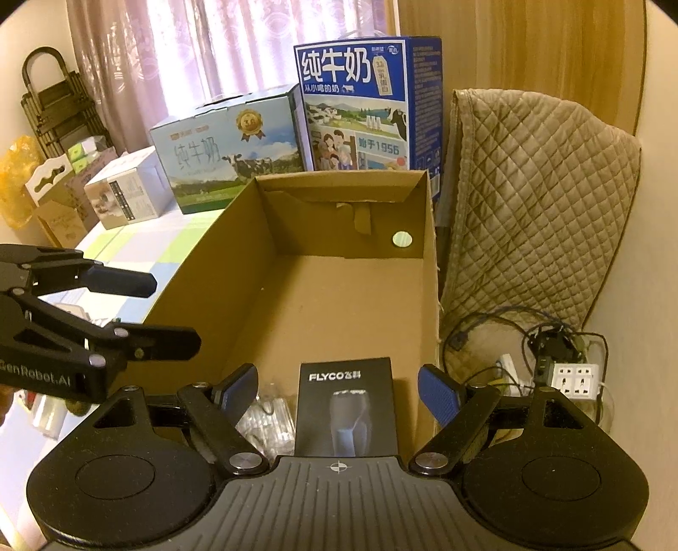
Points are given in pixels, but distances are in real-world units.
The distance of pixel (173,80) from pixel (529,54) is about 1.589 metres.
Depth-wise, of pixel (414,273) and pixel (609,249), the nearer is pixel (414,273).
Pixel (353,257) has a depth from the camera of 0.427 metres.
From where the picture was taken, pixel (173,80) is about 1.189 metres away.
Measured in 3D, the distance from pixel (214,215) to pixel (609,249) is 0.830 metres.
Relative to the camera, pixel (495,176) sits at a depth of 0.483 metres.
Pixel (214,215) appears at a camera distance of 0.570 metres.
